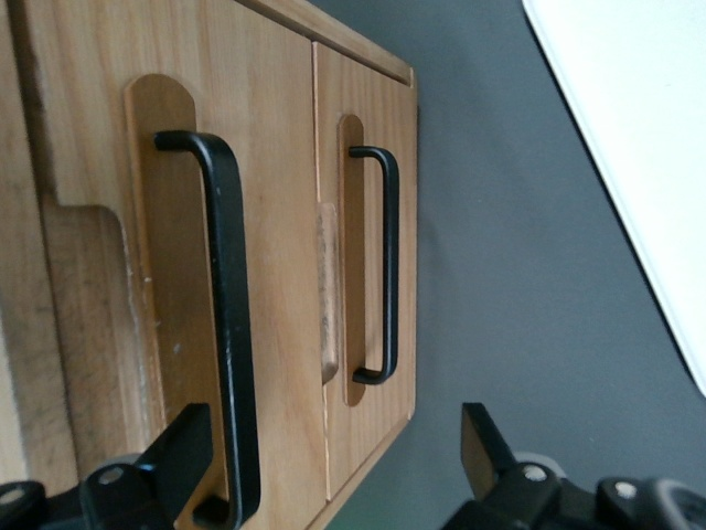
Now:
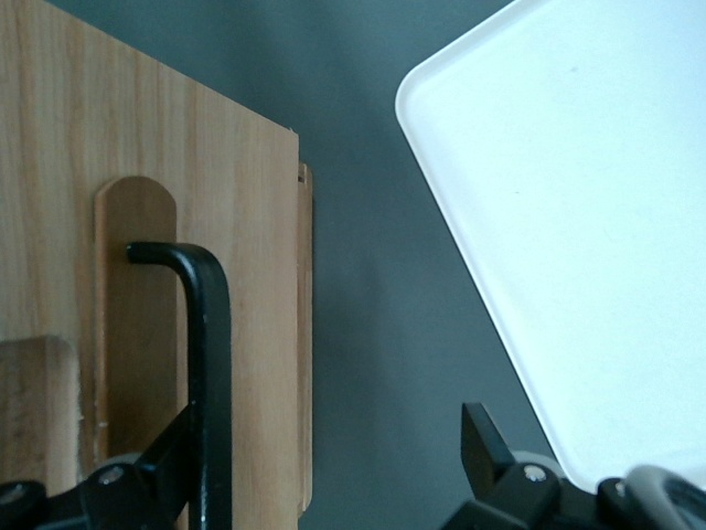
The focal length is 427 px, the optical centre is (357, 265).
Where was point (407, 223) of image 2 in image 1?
[529, 128]
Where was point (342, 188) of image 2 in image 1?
[452, 92]
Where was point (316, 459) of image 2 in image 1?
[418, 375]
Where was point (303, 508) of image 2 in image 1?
[408, 419]
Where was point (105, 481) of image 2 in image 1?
on the gripper
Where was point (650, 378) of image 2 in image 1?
out of view
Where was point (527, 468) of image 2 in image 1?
on the gripper
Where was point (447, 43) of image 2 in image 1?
out of view
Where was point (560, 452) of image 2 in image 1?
[698, 371]
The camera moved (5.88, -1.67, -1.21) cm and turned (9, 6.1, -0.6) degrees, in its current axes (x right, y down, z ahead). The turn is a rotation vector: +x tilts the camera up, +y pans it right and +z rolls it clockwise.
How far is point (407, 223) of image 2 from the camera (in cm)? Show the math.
In image 1: (529, 128)
Lens distortion: small
Corrected for the turn = (529, 128) rotated by (-9, -6.1, 0.6) degrees = (474, 204)
Disparity in x = 474 − 407 = 67 px
Pixels from centre = 474 − 357 = 117 px
Depth = (focal length × move right − pixels from centre × move ahead) ÷ disparity = (427 × 5.88 − 117 × (-1.21)) ÷ 67 = (2510.76 − (-141.57)) ÷ 67 = 2652.33 ÷ 67 = 39.6 cm
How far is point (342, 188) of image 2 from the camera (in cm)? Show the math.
In image 1: (452, 92)
Lens distortion: small
Corrected for the turn = (452, 92) rotated by (-9, -6.1, 0.6) degrees = (403, 169)
Disparity in x = 403 − 342 = 61 px
Pixels from centre = 403 − 357 = 46 px
Depth = (focal length × move right − pixels from centre × move ahead) ÷ disparity = (427 × 5.88 − 46 × (-1.21)) ÷ 61 = (2510.76 − (-55.66)) ÷ 61 = 2566.42 ÷ 61 = 42.1 cm
